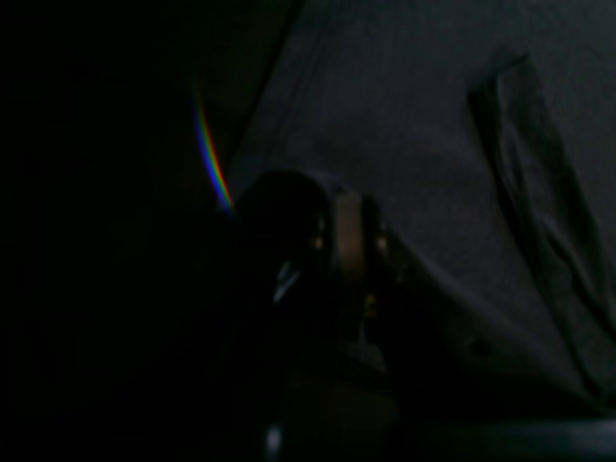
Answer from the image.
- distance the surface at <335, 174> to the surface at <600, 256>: 27.0 centimetres
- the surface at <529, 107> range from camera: 25.0 centimetres
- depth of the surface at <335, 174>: 19.0 centimetres
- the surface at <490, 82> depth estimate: 23.7 centimetres
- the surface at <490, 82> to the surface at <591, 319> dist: 22.6 centimetres
